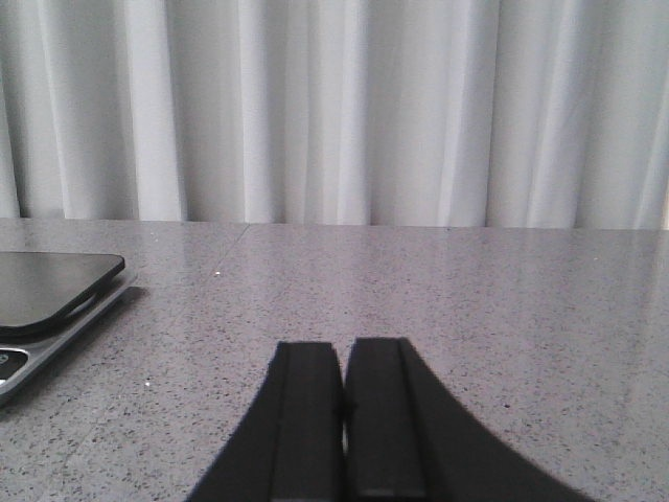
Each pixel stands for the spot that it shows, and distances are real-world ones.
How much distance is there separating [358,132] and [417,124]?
8.4 centimetres

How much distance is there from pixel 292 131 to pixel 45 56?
1.073 feet

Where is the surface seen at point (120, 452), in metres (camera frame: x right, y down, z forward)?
(-0.110, 0.111, 0.271)

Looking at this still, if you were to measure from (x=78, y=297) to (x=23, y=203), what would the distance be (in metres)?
0.47

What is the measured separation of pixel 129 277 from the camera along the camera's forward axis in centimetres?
45.6

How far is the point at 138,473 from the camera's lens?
25.7 cm

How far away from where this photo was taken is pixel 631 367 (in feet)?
1.19

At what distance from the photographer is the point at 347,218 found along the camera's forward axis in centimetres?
72.7

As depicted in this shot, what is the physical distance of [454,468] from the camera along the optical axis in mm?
67

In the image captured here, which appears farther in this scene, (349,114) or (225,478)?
(349,114)

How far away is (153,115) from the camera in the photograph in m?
0.69

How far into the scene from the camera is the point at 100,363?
356mm

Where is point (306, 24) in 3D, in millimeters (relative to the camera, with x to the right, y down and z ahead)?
(-32, -277, 669)

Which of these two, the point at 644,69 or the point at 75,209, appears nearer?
the point at 644,69

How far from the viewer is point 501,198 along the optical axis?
2.395 ft

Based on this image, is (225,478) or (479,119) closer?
(225,478)

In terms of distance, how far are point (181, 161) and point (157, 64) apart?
0.418 feet

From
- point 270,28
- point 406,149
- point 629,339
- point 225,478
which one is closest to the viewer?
point 225,478

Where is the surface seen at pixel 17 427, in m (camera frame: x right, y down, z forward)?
(-0.175, 0.105, 0.289)

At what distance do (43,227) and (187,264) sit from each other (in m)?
0.27

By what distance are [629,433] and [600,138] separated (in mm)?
515

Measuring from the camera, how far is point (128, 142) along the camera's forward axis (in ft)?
2.45

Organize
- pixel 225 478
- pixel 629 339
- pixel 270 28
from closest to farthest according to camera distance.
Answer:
pixel 225 478 < pixel 629 339 < pixel 270 28
